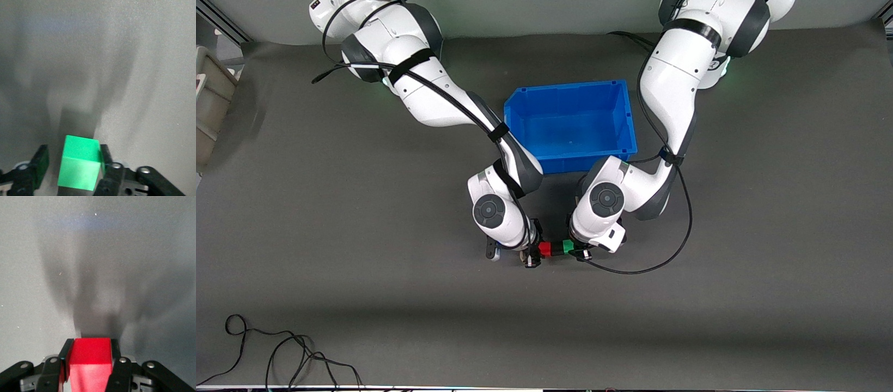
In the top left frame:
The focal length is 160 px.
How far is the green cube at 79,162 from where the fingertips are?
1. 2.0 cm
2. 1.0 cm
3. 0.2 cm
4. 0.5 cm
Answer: 1
